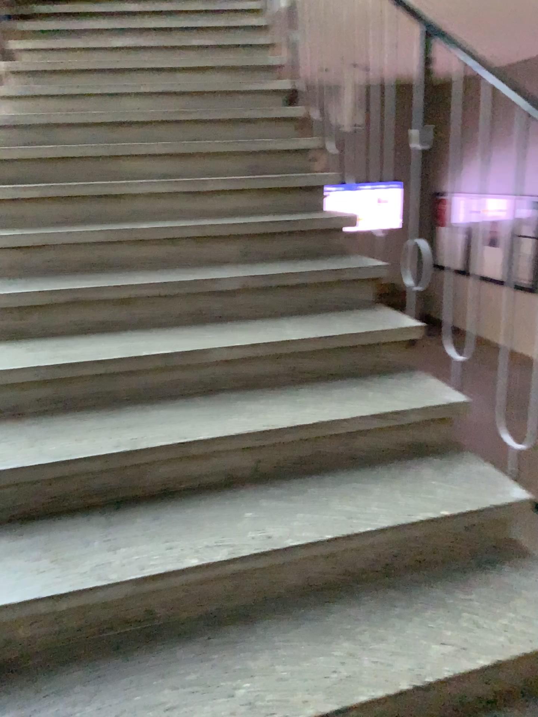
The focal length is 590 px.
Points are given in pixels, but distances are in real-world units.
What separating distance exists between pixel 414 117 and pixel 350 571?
4.34 feet

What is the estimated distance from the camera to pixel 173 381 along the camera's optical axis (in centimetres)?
184

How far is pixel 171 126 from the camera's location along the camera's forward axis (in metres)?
3.00

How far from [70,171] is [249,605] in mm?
2032

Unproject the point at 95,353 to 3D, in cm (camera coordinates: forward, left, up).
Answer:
(179, 52, -1)

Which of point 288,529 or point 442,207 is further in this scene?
point 442,207

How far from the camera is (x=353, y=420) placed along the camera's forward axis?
1.69 metres

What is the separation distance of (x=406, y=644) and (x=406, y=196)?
126 cm

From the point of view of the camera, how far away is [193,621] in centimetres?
136

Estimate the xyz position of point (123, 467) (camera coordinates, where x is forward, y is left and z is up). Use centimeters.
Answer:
(155, 38, -31)

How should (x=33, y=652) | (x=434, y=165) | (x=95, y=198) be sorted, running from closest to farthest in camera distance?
(x=33, y=652) < (x=434, y=165) < (x=95, y=198)

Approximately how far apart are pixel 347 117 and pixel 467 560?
1.65 m

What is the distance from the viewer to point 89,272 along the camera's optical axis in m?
2.22

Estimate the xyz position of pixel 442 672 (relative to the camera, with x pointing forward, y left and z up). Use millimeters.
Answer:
(1201, -353, -650)

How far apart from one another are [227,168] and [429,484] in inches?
71.6

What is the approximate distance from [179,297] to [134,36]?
2.39 meters

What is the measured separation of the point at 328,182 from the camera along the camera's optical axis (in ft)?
8.28

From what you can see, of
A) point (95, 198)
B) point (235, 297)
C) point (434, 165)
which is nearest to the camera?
point (434, 165)

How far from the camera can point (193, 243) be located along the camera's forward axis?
7.71ft

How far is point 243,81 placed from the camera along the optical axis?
10.8 ft

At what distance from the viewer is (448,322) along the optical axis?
6.19ft

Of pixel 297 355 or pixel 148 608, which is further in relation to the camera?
pixel 297 355

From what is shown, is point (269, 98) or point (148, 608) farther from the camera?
point (269, 98)
